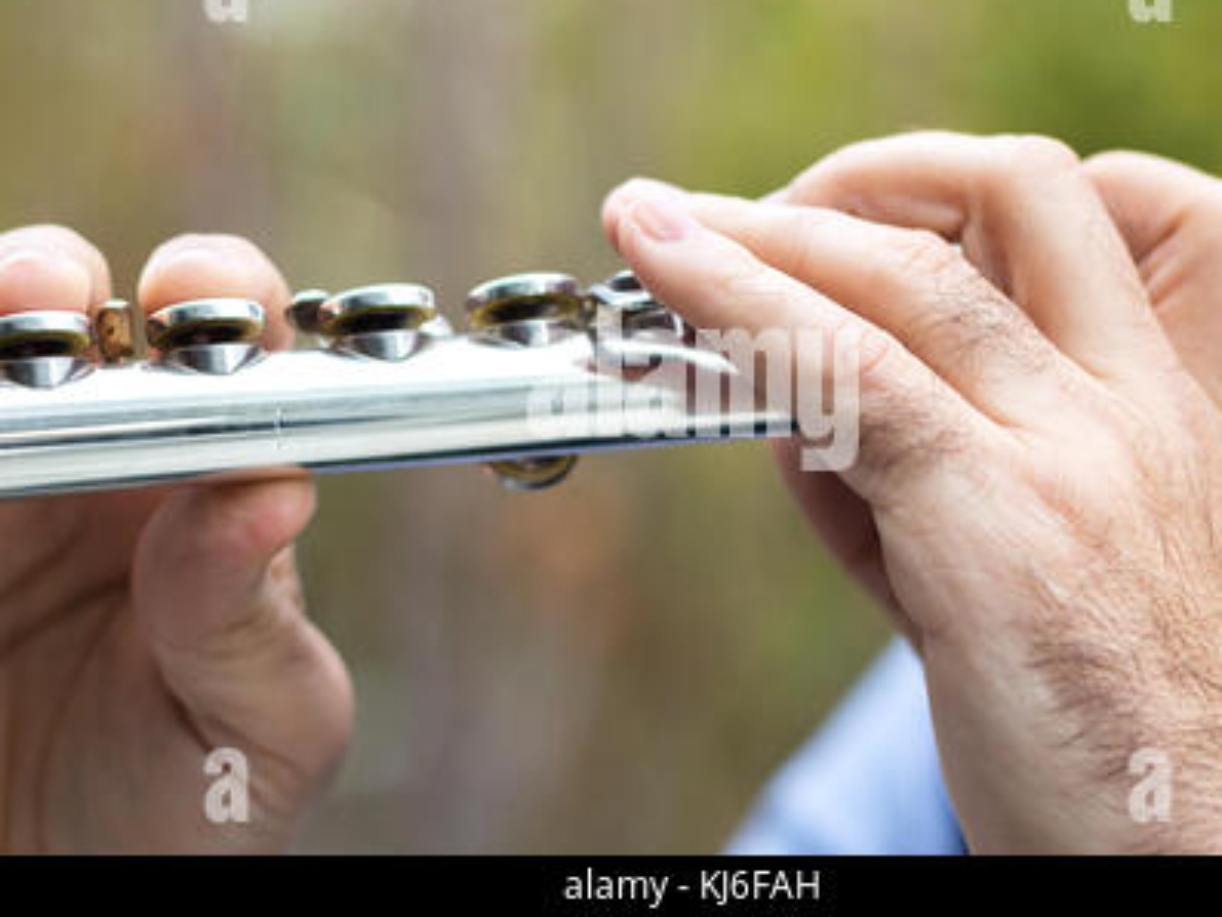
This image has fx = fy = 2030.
* **object length the round flute key near column 373, row 309 (cm):** 1.9
